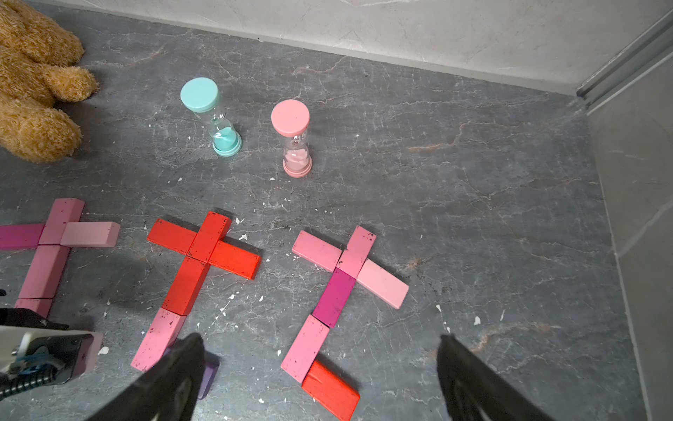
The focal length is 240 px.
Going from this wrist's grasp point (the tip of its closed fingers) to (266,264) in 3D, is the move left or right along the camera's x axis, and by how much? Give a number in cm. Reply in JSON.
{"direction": "left", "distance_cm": 7.6}

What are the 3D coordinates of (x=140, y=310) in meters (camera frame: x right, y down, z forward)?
(-0.227, 0.114, 0.290)

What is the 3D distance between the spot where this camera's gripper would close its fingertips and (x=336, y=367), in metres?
0.21

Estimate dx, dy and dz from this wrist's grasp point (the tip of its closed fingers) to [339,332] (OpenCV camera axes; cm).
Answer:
(1.7, 8.6, 18.8)

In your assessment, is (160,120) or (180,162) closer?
(180,162)

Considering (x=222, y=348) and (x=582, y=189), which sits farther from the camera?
(x=582, y=189)

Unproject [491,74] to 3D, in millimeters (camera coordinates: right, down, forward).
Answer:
(314, -236, 439)

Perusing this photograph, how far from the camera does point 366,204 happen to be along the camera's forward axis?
1.112ft

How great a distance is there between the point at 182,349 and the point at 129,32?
2.042 feet

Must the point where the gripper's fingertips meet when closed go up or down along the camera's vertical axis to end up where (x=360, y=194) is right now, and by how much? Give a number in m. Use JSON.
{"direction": "up", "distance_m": 0.073}

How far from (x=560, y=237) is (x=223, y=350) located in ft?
1.52

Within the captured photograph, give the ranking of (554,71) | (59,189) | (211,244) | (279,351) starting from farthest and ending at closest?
(554,71) > (59,189) > (211,244) > (279,351)

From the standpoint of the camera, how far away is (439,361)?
93 millimetres

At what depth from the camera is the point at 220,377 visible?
267 mm

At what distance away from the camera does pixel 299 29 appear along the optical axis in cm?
45.4

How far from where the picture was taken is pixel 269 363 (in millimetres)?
272

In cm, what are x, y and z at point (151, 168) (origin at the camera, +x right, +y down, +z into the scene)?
(-26.1, -6.0, 35.7)

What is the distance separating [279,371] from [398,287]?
6.53 inches

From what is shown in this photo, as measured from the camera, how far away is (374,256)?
12.37 inches

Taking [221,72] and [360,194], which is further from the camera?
[221,72]

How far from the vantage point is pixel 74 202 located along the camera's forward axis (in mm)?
324

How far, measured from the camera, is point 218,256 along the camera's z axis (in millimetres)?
300

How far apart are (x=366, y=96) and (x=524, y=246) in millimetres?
317

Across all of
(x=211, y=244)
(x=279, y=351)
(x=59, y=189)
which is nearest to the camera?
(x=279, y=351)

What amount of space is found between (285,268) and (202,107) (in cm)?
20.8

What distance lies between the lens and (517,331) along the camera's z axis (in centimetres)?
28.5

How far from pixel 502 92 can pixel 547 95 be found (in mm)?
77
